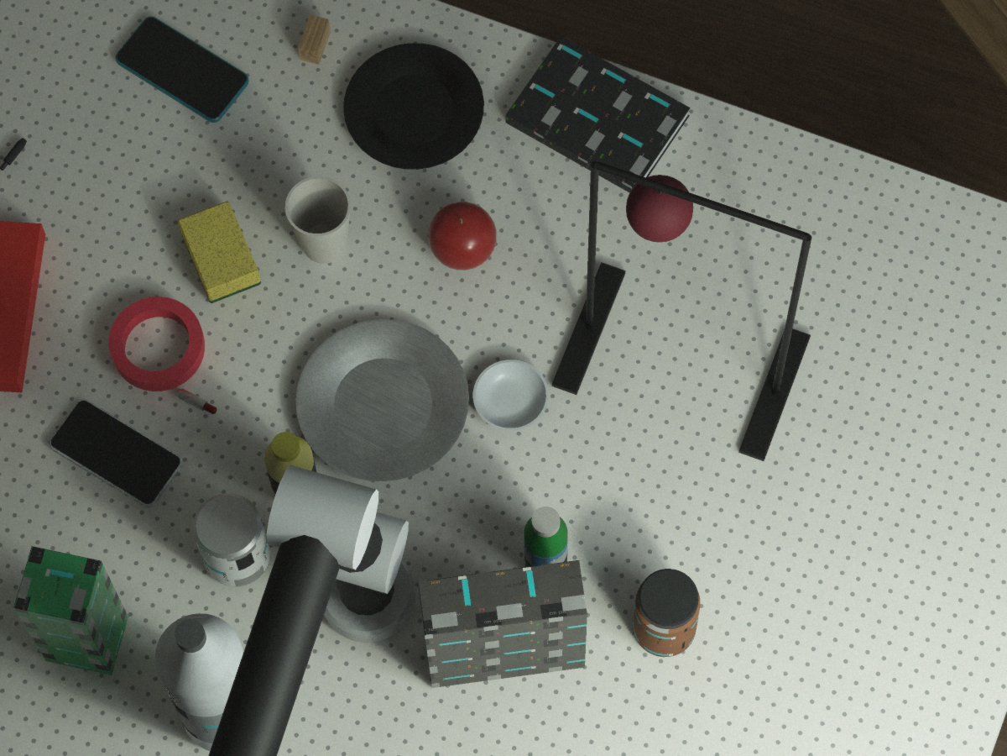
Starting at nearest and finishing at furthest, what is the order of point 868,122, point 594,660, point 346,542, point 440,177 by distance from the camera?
1. point 346,542
2. point 594,660
3. point 440,177
4. point 868,122

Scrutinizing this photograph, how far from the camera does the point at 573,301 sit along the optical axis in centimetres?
326.8

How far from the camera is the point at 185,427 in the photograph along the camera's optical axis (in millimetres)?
3219

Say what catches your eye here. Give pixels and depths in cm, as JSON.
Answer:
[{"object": "phone", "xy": [116, 453], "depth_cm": 320.0}, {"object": "bowl", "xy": [510, 395], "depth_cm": 322.3}]

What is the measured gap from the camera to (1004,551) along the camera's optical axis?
3.152 metres

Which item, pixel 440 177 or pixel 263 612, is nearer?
pixel 263 612

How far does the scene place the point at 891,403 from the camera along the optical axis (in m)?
3.217

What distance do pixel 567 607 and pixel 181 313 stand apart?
62.0 cm

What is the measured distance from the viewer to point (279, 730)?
104.49 inches

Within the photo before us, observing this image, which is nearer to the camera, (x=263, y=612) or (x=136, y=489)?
(x=263, y=612)

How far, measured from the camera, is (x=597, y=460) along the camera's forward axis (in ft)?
10.490

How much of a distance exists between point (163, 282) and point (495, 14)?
1.040 m

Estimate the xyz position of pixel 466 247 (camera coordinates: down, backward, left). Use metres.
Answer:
(-0.148, -3.224, 0.042)

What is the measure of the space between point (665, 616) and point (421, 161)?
64.8 centimetres

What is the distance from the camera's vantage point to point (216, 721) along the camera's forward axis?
2961 mm

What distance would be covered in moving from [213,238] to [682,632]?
71.4 cm

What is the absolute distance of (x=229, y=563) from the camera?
10.057 feet

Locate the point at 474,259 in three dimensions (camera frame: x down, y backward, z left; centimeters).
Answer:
(-13.5, -323.5, 3.3)
